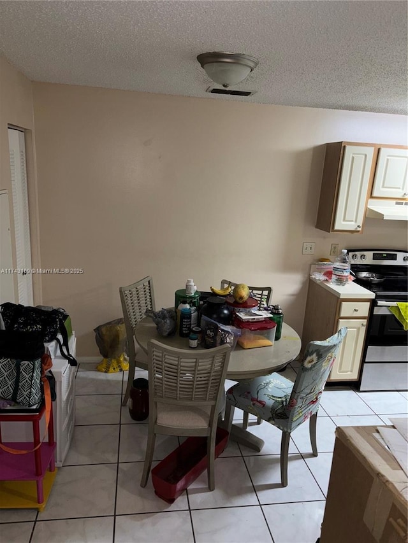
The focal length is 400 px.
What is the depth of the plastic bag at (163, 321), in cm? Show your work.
Opposite edges: (146, 316), (175, 316)
Physical span ≈ 17.9 cm
Span in the image = 175 − 146 = 29 px
Distance from the camera = focal length × physical span / span in the image = 400 × 17.9 / 29 = 246.9 cm
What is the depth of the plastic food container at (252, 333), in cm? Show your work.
Opposite edges: (234, 324), (276, 324)
Physical span ≈ 25.2 cm
Span in the image = 276 − 234 = 42 px
Distance from the camera = focal length × physical span / span in the image = 400 × 25.2 / 42 = 240.0 cm
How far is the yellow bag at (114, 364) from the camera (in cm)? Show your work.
Opposite edges: (96, 368), (128, 361)
Physical span ≈ 28.8 cm
Span in the image = √((128 − 96)² + (368 − 361)²) = 33 px
Distance from the camera = focal length × physical span / span in the image = 400 × 28.8 / 33 = 349.1 cm
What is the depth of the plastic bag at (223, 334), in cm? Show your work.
Opposite edges: (202, 332), (240, 332)
Physical span ≈ 22.3 cm
Span in the image = 240 − 202 = 38 px
Distance from the camera = focal length × physical span / span in the image = 400 × 22.3 / 38 = 234.7 cm
